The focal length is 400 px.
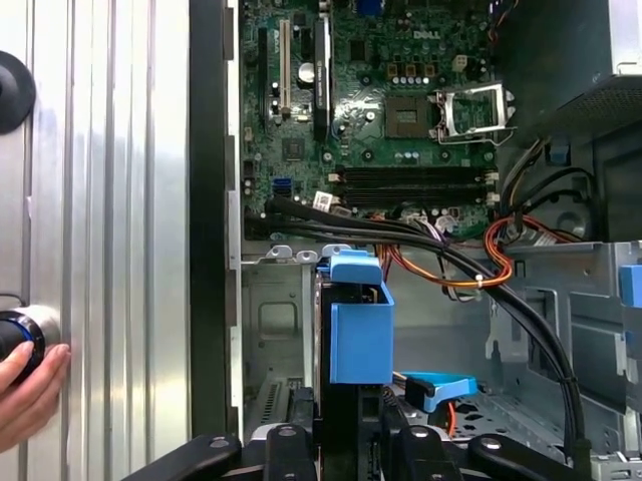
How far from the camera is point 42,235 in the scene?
0.381 meters

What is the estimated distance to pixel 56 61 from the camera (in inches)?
15.37

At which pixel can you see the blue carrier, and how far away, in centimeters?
[359, 322], 12.3 centimeters

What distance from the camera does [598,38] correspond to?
0.257 metres

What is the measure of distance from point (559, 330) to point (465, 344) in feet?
0.374

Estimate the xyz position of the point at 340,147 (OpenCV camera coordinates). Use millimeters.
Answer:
(18, -93, 378)

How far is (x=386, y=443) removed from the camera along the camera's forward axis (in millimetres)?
118

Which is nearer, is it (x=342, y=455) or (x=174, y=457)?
(x=174, y=457)

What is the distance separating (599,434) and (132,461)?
1.281 ft

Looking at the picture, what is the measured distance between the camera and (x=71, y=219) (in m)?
0.383

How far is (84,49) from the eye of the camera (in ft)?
1.287

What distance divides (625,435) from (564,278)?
10.3 centimetres

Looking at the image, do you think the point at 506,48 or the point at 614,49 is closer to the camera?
the point at 614,49

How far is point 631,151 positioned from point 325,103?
0.280 meters

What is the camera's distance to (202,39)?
8.71 inches

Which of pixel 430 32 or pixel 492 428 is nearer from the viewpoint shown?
pixel 492 428

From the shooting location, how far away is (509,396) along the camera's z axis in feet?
1.200

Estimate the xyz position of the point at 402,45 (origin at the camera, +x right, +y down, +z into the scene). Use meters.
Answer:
(0.080, -0.195, 0.385)
